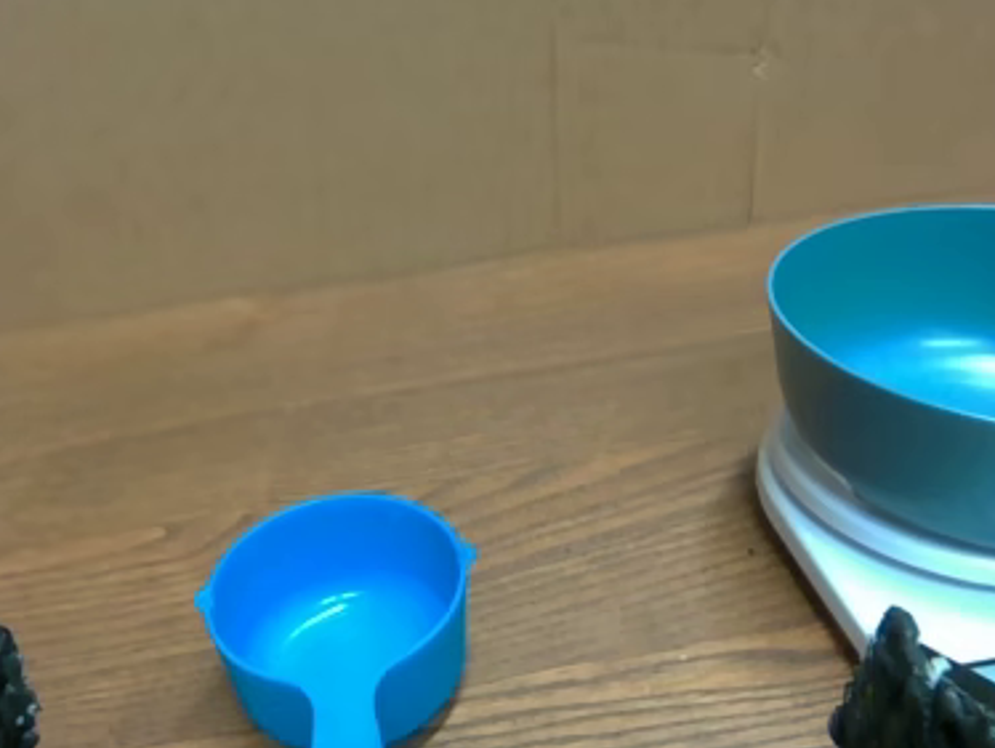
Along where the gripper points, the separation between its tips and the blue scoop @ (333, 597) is 0.188 m.
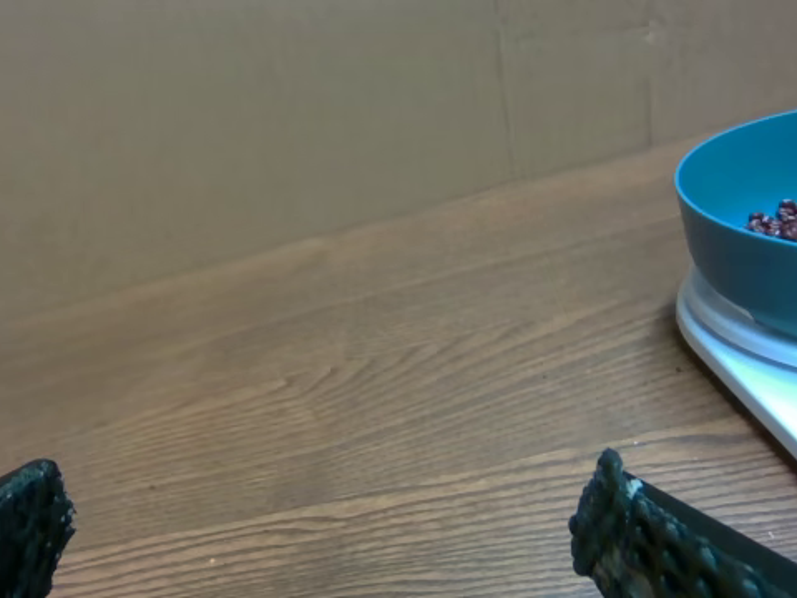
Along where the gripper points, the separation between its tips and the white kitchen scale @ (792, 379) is 0.144 m.
